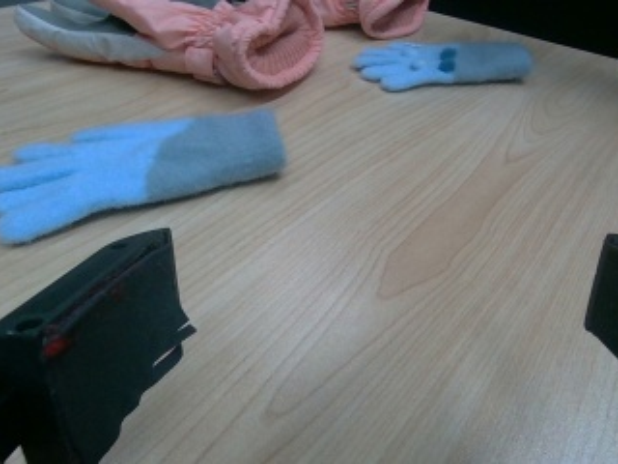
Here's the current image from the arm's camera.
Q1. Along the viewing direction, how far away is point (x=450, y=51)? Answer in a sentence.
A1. It's roughly 315 millimeters from the lens.

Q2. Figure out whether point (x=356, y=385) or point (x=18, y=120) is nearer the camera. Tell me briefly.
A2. Point (x=356, y=385), I think.

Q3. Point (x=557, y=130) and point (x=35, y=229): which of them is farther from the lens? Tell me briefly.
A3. Point (x=557, y=130), by depth.

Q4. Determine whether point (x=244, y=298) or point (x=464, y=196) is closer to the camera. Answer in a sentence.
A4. The closer one is point (x=244, y=298).

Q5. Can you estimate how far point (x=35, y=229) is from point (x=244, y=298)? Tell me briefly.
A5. Roughly 93 millimeters in a straight line.

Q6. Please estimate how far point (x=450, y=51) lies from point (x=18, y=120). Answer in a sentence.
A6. My estimate is 293 millimeters.

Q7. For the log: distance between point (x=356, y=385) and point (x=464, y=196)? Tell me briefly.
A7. roughly 117 millimeters

